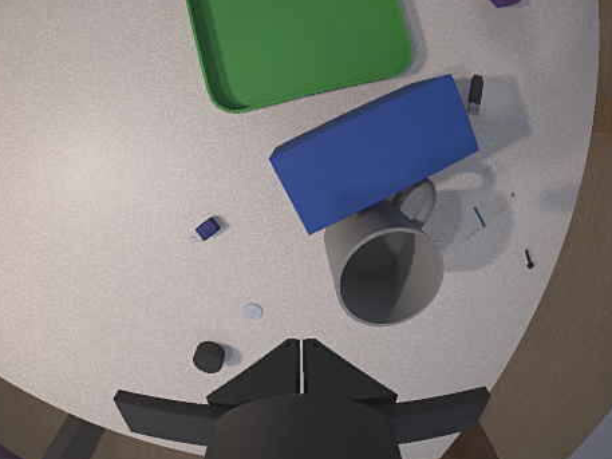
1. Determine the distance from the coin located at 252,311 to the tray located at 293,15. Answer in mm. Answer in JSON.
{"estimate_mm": 303}
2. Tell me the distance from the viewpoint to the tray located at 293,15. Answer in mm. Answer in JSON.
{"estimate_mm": 238}
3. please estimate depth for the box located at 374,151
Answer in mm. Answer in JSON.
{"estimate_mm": 204}
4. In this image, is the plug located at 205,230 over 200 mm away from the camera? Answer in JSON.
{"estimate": true}
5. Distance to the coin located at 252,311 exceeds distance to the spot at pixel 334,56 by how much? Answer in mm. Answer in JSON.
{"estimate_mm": 87}
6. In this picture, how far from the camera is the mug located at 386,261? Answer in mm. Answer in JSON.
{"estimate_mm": 323}
